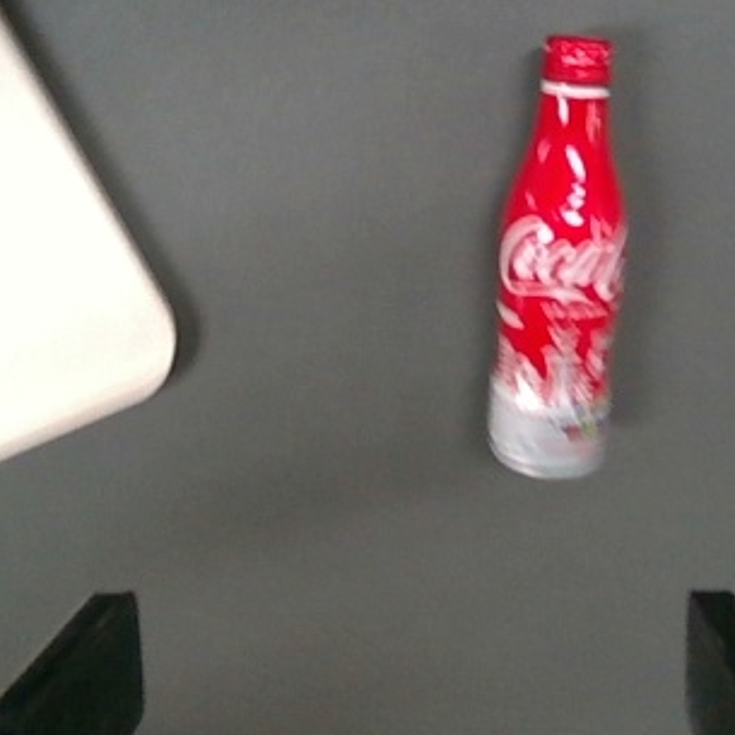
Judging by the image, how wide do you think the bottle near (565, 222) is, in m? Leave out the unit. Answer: 0.05
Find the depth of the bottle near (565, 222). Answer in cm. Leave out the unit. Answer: 37
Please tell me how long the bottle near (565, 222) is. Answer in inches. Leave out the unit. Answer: 7
